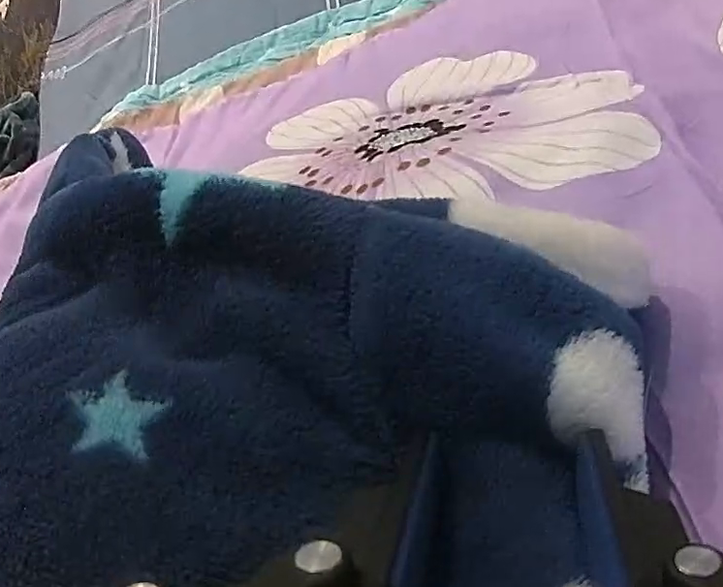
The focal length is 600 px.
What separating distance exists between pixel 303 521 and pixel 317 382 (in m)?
0.029

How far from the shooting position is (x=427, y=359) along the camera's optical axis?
0.371ft

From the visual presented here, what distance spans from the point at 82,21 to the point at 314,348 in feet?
3.530

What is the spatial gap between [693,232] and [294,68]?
60.8cm

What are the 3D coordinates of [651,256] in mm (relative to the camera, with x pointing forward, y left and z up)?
(153, -81, 11)

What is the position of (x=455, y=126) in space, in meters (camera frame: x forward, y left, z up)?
(0.288, -0.045, 0.084)

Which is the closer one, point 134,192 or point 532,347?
point 532,347

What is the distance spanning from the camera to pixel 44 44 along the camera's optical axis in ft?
3.475

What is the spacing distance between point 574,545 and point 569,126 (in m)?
0.193

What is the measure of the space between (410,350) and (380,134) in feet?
0.687

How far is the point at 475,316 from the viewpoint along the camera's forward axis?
0.113 metres

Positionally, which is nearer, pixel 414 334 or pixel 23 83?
pixel 414 334

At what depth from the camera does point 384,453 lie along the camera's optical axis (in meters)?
0.113

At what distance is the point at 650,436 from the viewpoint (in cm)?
11.4

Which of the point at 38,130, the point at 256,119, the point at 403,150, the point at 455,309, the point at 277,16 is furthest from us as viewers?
the point at 38,130

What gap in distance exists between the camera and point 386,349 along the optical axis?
0.383ft

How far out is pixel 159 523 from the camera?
108 mm

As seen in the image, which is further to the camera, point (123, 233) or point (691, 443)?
point (123, 233)

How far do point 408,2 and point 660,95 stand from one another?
1.647ft

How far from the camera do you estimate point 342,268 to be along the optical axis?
0.434 ft

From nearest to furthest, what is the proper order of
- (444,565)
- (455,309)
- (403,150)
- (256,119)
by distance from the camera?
(444,565) → (455,309) → (403,150) → (256,119)

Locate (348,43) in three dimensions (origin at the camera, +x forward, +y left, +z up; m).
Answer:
(0.651, 0.026, 0.288)

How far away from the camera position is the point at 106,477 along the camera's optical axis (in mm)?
115
